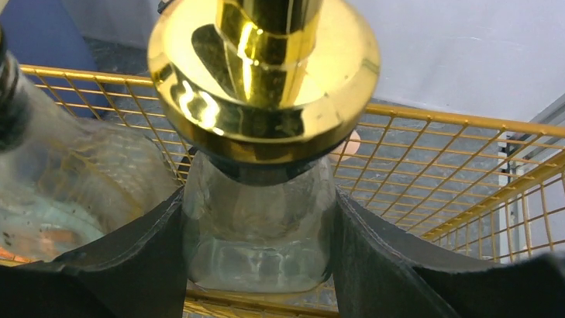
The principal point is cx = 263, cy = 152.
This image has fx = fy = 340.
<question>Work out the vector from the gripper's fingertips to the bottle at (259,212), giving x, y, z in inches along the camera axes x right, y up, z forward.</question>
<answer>(0.0, 0.0, -2.1)</answer>
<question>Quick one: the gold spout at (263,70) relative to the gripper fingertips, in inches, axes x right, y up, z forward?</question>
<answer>(0.1, 1.2, -3.6)</answer>
